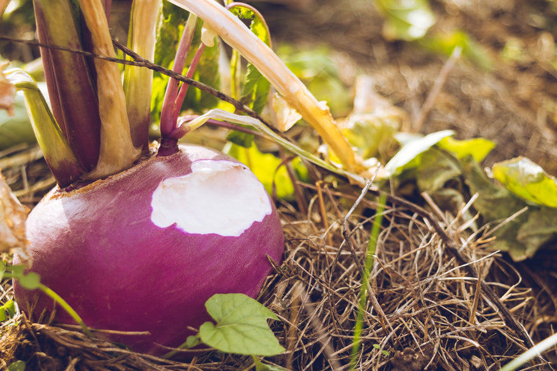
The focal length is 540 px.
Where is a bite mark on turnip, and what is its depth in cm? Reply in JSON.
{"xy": [211, 199], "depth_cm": 22.2}
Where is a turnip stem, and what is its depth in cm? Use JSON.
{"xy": [174, 83], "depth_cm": 22.9}
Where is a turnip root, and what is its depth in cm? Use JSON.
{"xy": [154, 245], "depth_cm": 20.7}
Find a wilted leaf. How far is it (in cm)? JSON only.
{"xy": [515, 216], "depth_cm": 27.6}
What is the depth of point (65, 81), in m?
0.214
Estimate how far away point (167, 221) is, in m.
0.211
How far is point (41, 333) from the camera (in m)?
0.212
